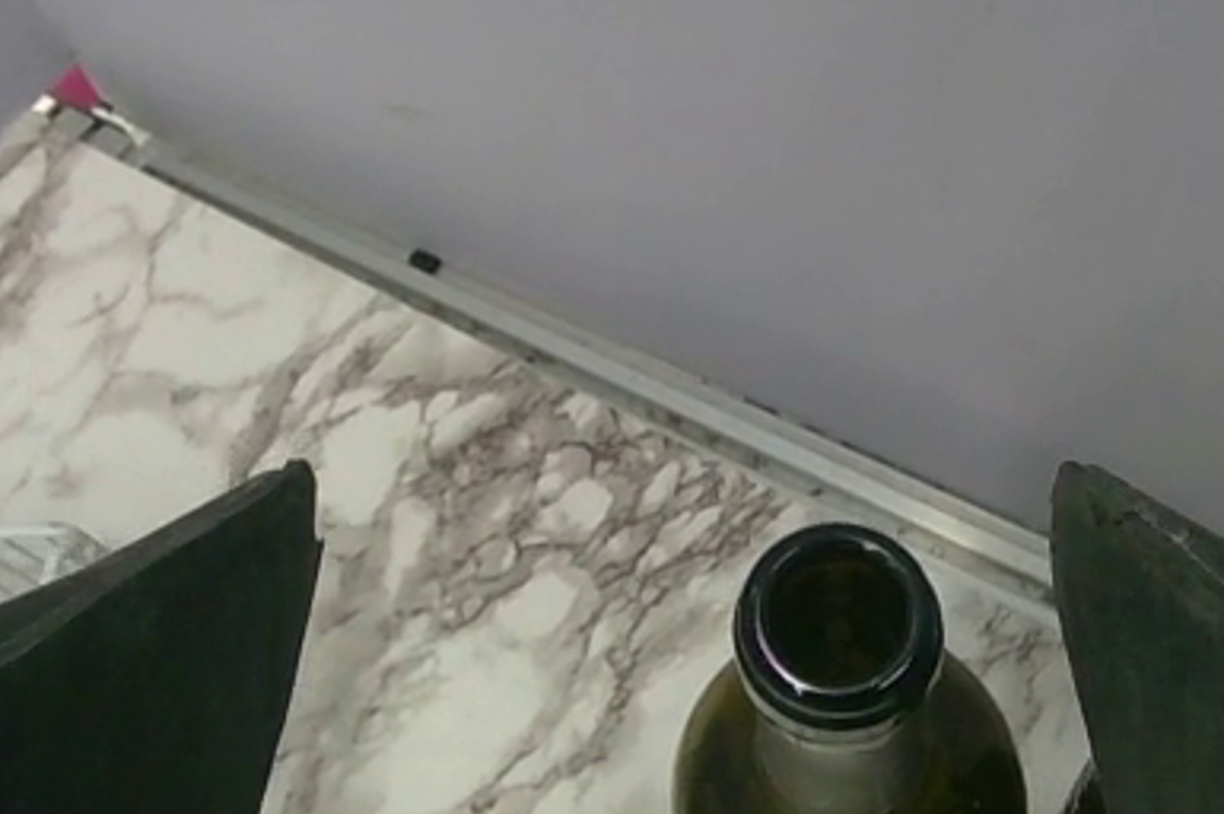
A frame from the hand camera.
Q1. Find the true width of the black cap at [834, 618].
A1. approximately 2.7 cm

Q2. For this image, determine the depth of the dark green wine bottle at [850, 777].
A2. approximately 18.9 cm

Q3. If you measured straight from the dark green wine bottle at [850, 777] to the black cap at [834, 618] with a ruler, what would you get?
A3. approximately 3.3 cm

Q4. So how far away from us is the black cap at [834, 618] in this picture?
A4. approximately 17.2 cm

